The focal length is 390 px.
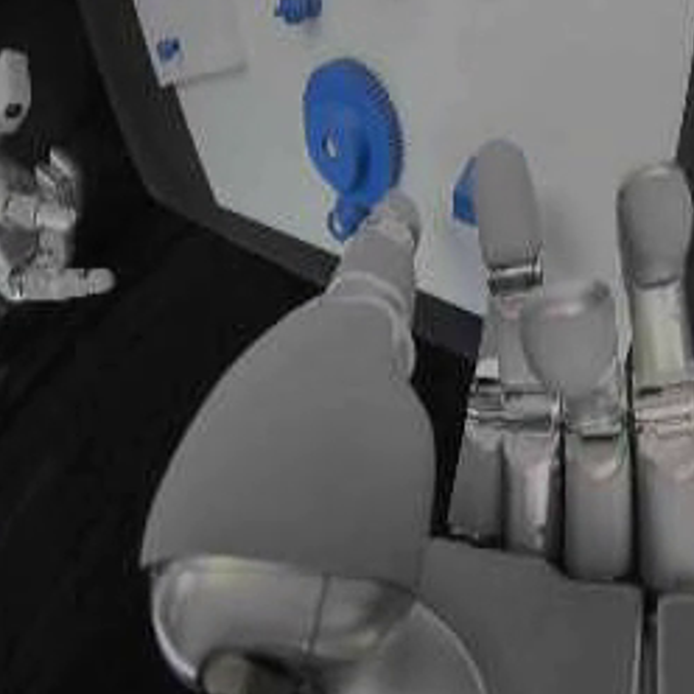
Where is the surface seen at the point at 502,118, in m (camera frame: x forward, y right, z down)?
(0.130, 0.058, -0.072)

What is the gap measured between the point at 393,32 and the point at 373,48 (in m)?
0.01

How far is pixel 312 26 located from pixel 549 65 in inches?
4.66

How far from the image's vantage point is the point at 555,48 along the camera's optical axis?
10.0 cm

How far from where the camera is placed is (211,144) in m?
0.30

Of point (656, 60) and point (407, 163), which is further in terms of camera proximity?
point (407, 163)

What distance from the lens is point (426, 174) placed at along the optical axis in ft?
0.57

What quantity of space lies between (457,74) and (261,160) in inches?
6.83

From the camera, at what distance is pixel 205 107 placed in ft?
0.91

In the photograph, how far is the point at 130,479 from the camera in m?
0.81

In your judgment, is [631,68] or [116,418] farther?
[116,418]

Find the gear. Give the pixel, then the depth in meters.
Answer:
(351, 158), 0.175 meters

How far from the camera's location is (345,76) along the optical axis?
16.2cm

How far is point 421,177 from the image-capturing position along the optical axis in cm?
17.7

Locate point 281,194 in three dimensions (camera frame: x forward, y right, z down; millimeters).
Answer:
(277, -51, -89)

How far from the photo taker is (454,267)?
0.19 metres

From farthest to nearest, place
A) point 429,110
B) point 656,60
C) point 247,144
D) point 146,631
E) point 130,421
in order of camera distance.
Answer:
point 130,421 → point 146,631 → point 247,144 → point 429,110 → point 656,60

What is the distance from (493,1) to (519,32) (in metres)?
0.01
